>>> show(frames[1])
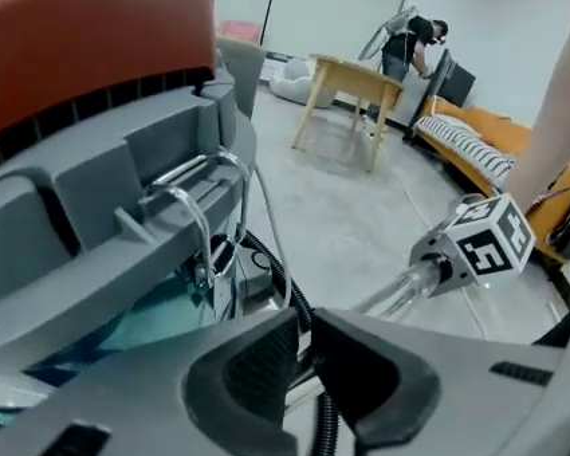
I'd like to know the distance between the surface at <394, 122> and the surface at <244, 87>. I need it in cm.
The vector from the surface at <394, 122> to the surface at <244, 87> has a length of 297.2 cm.
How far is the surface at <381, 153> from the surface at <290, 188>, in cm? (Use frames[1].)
distance from the surface at <381, 153> to the surface at <290, 188> is roughly 97.2 cm
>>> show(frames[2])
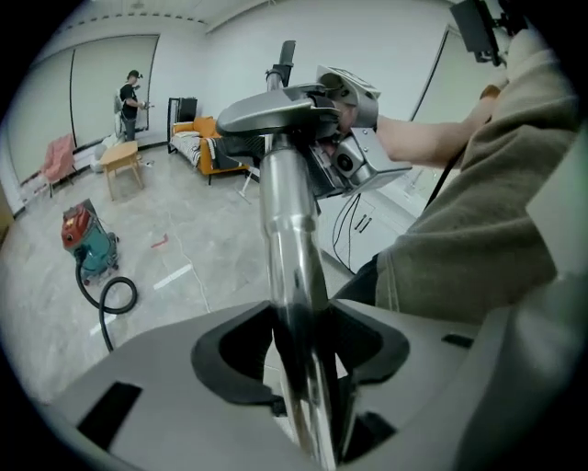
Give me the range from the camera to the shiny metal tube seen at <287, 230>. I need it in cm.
The range from the camera to the shiny metal tube seen at <287, 230> is 10.2 cm.
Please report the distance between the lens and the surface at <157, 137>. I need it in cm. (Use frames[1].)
Seen from the camera, the surface at <157, 137> lies at a depth of 6.4 cm.
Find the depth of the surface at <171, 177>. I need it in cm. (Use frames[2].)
The estimated depth of the surface at <171, 177> from the camera is 142.4 cm.
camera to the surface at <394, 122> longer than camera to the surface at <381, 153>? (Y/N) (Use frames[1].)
Y
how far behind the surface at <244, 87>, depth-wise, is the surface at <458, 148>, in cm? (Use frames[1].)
The range offset of the surface at <458, 148> beyond the surface at <244, 87> is 82.3 cm.
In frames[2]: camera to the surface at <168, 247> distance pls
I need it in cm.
From the lens, the surface at <168, 247> is about 82.1 cm away.
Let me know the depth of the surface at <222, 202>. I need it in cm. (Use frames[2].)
The distance from the camera to the surface at <222, 202> is 134.6 cm.
